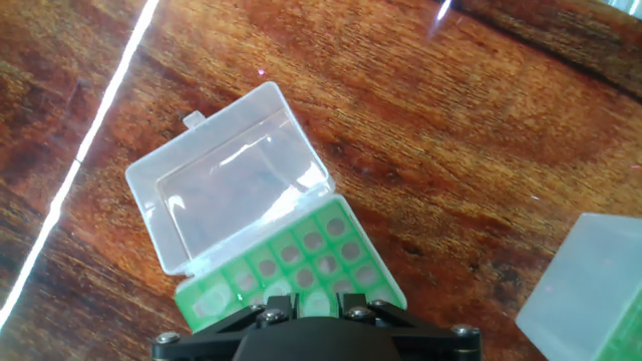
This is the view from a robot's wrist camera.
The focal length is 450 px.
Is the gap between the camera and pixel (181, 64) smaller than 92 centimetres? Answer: Yes
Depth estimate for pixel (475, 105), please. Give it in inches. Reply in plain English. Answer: The distance between the lens and pixel (475, 105) is 16.0 inches.
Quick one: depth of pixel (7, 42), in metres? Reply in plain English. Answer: The camera sees pixel (7, 42) at a depth of 0.427 metres.
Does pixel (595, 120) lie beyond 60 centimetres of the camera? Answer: No
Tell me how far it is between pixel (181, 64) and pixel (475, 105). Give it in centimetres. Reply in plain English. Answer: Measured point to point, pixel (181, 64) and pixel (475, 105) are 27.1 centimetres apart.
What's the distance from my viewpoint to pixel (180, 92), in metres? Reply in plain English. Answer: The z-distance from the camera to pixel (180, 92) is 0.420 metres.
